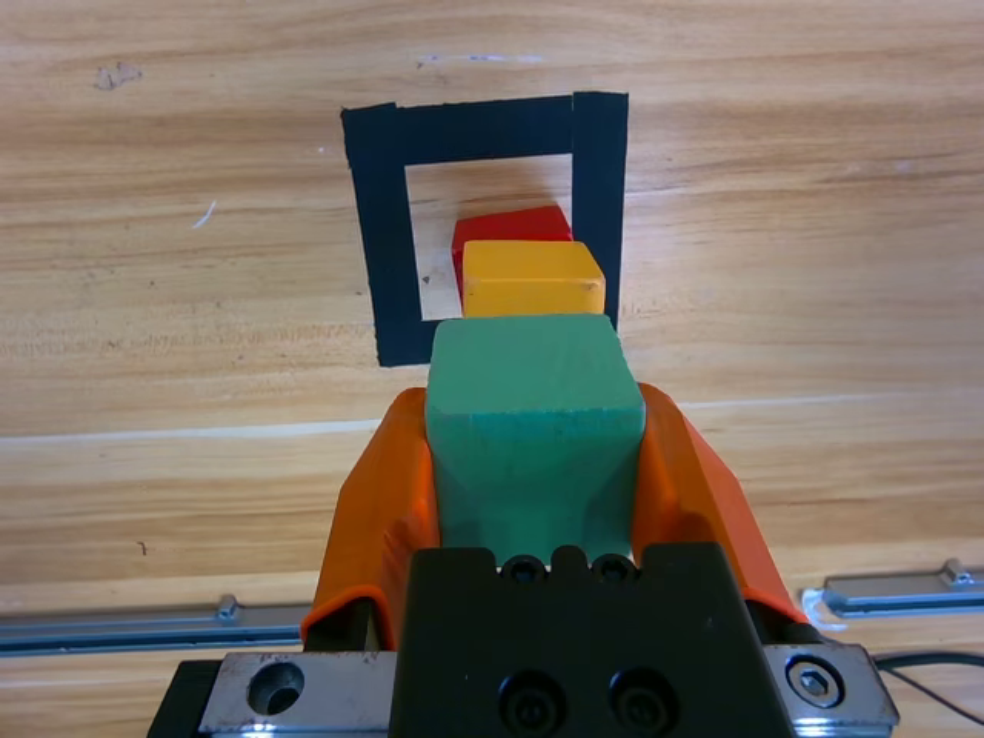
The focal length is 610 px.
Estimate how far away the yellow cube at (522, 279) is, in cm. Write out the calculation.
Real span ≈ 3.8 cm
Edges: (463, 279), (603, 279)
Span in the image = 603 - 463 = 140 px
Depth = focal length × real span / span in the image = 610 × 3.8 / 140 = 16.6 cm
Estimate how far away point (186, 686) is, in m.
0.074
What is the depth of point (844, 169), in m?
0.226
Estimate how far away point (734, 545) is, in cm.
8.8
